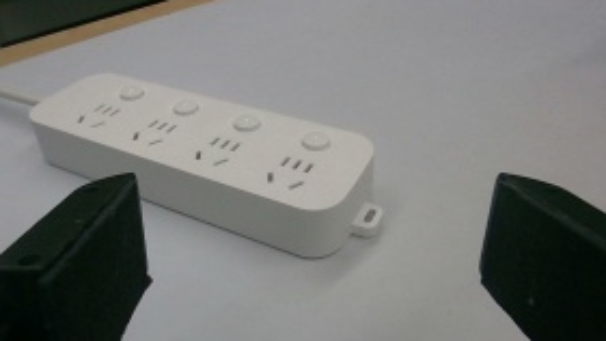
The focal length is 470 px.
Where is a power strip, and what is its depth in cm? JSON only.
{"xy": [210, 158], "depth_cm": 23.9}
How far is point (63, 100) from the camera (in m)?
0.288
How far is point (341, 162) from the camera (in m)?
0.234
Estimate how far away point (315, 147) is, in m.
0.242
